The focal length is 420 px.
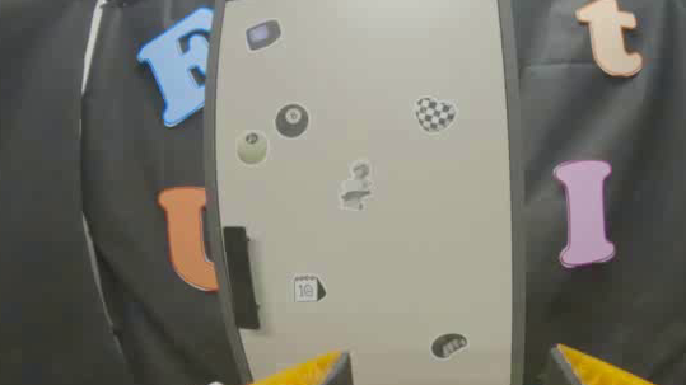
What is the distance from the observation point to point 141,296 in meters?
1.044

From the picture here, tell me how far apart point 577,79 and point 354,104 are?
2.371ft

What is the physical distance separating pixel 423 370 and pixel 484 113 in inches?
13.58

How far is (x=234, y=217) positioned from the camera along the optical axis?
475mm

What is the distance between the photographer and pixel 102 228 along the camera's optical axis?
1074mm

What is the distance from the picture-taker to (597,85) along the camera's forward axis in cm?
85.9

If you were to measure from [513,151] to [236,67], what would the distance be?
1.118 ft

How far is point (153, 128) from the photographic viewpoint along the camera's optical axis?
109.1 cm

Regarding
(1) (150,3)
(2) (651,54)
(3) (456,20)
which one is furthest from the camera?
(1) (150,3)

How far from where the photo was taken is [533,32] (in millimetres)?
891

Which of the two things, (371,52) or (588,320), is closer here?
(371,52)

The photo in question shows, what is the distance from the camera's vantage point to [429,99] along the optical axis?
426 millimetres

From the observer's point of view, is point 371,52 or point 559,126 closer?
point 371,52

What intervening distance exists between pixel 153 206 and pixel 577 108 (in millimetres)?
1136

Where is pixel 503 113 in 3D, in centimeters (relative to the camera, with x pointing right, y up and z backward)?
(16.6, 9.8, -41.1)

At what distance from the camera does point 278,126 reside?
0.462 metres

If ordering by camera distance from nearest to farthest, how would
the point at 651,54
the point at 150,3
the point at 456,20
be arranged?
the point at 456,20 < the point at 651,54 < the point at 150,3

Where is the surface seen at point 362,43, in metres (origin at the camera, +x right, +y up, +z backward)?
(0.014, 0.191, -0.441)

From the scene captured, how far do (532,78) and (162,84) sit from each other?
0.994 m

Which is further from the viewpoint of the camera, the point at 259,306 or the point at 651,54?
the point at 651,54

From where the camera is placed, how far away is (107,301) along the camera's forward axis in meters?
1.068

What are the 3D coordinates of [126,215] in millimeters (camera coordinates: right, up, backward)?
(-622, -65, -1071)

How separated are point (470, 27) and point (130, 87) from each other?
3.464ft
